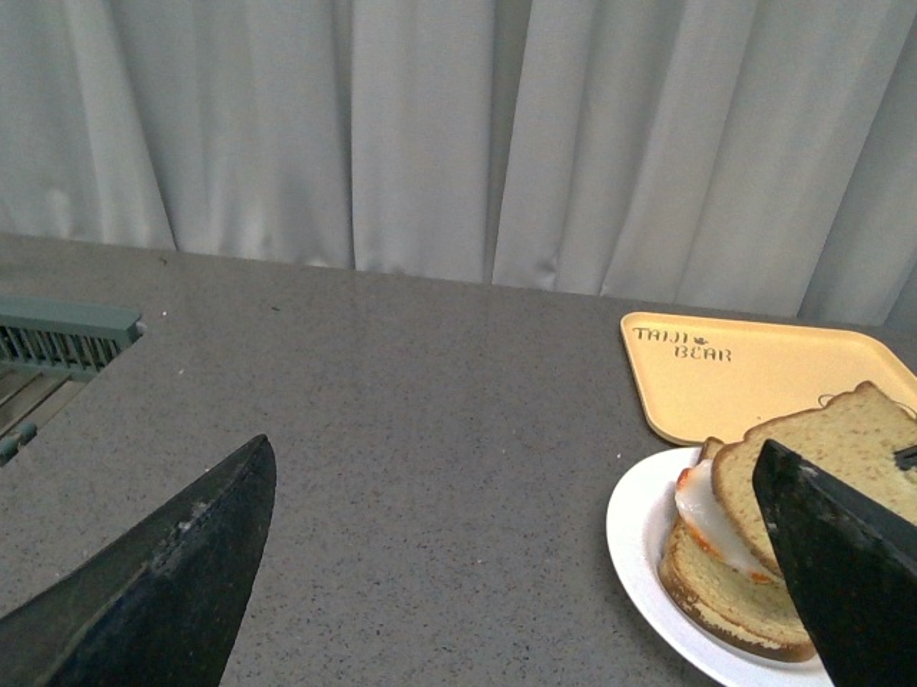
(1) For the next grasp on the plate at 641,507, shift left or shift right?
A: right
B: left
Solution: A
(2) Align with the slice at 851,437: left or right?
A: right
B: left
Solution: A
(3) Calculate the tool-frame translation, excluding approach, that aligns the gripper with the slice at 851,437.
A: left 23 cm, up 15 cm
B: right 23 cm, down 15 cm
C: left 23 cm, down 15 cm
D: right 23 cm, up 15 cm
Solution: B
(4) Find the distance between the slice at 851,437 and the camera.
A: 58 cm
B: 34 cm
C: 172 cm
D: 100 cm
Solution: B
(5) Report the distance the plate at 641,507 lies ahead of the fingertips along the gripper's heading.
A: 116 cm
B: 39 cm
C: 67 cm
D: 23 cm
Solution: D
